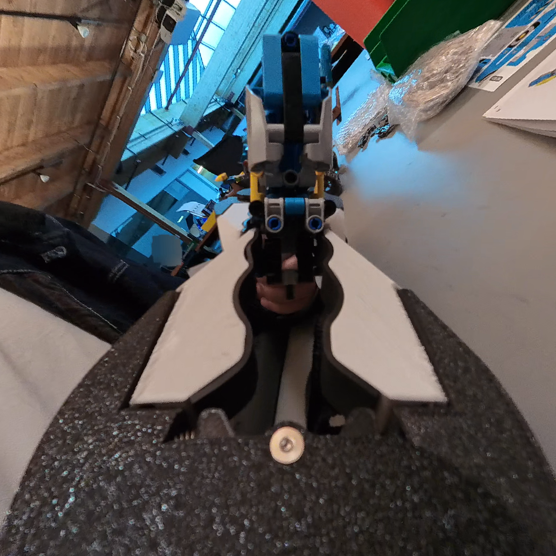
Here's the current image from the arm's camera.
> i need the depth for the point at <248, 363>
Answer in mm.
about 73 mm
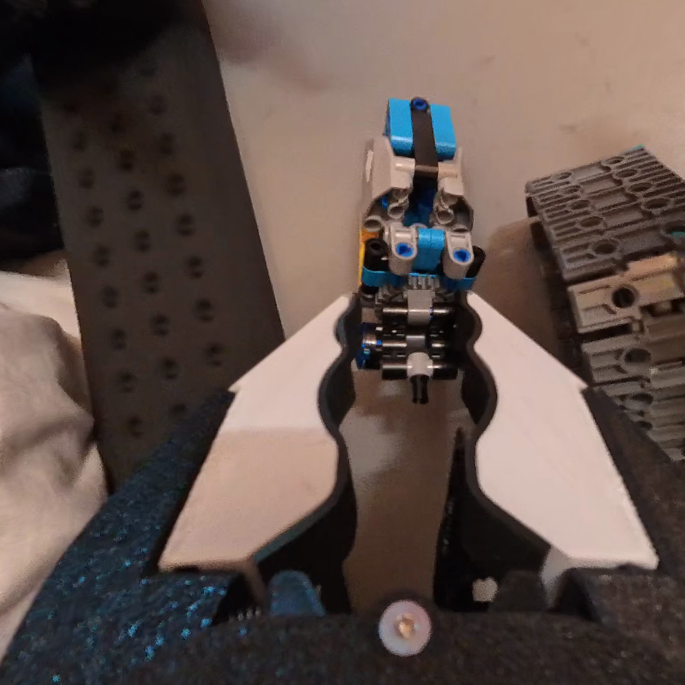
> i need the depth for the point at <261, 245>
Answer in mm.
about 230 mm
